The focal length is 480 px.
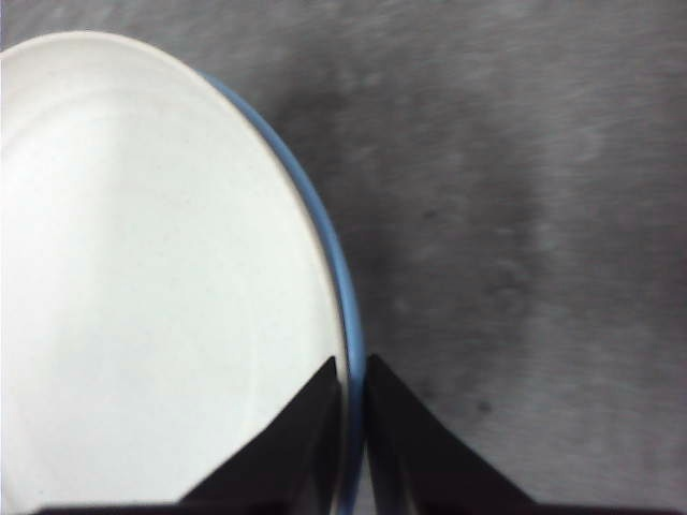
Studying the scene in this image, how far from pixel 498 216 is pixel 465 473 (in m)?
0.154

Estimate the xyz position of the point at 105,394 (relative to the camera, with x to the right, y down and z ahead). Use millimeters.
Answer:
(-89, 50, 176)

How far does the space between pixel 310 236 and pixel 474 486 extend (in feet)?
0.229

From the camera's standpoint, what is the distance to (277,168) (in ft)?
0.406

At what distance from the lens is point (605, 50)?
20.7 centimetres

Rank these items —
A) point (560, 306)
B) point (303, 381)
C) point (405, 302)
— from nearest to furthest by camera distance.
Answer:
point (303, 381) → point (560, 306) → point (405, 302)

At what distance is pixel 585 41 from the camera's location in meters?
0.211

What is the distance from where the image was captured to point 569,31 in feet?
0.706

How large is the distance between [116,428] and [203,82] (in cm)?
12.4

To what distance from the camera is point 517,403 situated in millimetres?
191

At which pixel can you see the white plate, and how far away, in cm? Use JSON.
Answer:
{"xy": [149, 279], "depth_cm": 17.0}

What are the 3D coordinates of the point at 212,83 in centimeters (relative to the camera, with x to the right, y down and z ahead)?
(-3.8, -4.7, 13.1)

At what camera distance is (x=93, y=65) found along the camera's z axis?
6.24 inches

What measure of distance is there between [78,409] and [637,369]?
0.674 ft

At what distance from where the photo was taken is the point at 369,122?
248 millimetres

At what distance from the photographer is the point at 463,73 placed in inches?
9.15

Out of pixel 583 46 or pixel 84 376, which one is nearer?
pixel 84 376

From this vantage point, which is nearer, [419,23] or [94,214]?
[94,214]
